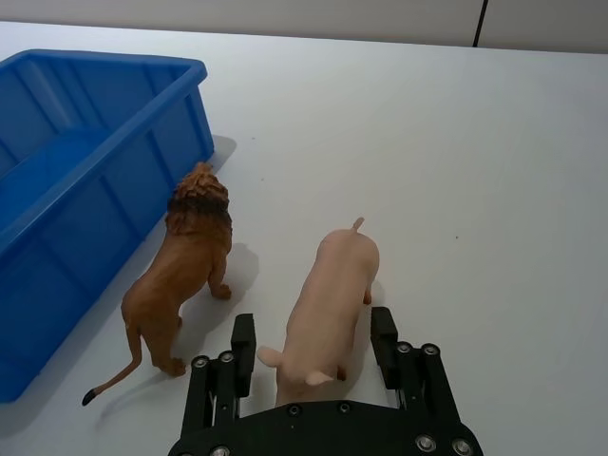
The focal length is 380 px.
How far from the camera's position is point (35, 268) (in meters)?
0.176

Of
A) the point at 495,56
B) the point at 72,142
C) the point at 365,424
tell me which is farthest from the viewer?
the point at 495,56

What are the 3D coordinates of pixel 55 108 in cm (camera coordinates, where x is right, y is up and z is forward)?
(-22.3, 10.8, 33.4)

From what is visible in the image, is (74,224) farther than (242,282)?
No

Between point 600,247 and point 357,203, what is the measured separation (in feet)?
0.481

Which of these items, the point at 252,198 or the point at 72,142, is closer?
the point at 252,198

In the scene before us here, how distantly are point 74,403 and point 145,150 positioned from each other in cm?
14.5

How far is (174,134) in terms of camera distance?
0.846ft

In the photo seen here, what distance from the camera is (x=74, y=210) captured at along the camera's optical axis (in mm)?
190

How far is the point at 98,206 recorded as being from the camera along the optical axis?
0.205 meters

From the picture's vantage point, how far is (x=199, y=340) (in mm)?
200

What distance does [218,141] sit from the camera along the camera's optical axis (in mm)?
329

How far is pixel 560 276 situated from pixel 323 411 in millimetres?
168

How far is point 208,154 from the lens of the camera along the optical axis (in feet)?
0.999

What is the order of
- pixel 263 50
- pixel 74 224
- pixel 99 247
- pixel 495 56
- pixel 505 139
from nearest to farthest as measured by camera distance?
pixel 74 224
pixel 99 247
pixel 505 139
pixel 495 56
pixel 263 50

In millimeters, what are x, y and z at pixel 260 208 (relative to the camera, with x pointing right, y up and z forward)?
(-30, 14, 268)

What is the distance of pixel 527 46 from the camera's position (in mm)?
396

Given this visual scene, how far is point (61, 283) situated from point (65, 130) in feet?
0.711

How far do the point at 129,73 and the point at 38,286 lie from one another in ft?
0.606

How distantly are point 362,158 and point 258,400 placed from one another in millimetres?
195

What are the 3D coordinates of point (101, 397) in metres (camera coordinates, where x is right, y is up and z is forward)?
(-0.099, -0.083, 0.182)

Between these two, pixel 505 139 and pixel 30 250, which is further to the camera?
pixel 505 139

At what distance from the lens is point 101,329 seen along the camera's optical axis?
0.682ft
